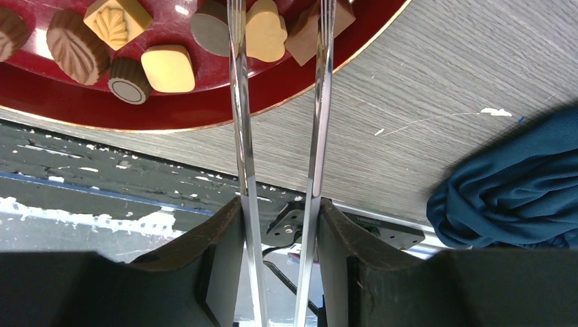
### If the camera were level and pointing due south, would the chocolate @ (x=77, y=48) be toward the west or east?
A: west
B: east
B

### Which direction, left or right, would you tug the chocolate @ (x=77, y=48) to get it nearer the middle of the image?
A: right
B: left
A

